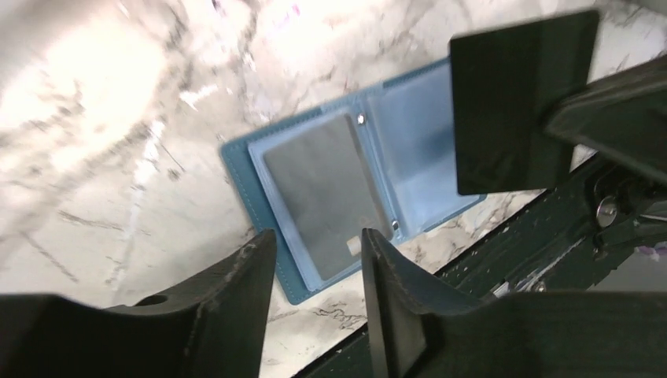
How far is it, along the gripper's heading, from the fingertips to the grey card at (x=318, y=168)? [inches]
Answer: 2.1 inches
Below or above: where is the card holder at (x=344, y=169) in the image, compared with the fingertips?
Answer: above
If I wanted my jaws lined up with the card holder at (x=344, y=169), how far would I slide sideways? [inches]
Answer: 0.5 inches right
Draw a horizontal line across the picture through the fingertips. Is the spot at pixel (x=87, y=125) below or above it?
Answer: above
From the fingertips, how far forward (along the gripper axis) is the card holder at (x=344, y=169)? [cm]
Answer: 5.8 centimeters
